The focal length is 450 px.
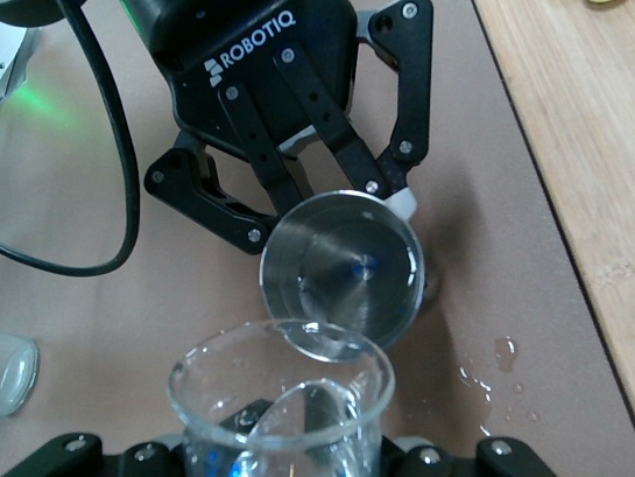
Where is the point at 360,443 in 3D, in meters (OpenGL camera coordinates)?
(0.010, -0.048, -0.105)

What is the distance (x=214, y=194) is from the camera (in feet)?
0.622

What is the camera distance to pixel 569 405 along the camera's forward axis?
0.599ft

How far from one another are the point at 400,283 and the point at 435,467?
0.063 m

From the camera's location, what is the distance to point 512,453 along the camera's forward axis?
0.100m

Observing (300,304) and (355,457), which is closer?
(355,457)

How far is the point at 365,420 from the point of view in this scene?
10.7cm

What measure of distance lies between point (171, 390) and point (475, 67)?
24.4cm

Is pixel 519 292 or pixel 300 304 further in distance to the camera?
pixel 519 292

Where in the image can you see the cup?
(280, 433)

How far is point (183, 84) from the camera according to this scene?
6.88 inches

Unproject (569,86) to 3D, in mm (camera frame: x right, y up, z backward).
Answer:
(120, 72, -211)

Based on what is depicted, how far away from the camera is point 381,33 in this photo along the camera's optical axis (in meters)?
0.161

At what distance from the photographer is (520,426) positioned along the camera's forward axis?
0.621ft

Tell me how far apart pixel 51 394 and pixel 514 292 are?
0.383 metres

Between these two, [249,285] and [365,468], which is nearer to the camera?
[365,468]

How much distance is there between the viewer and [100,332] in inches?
14.93

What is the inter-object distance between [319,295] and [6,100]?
0.788m
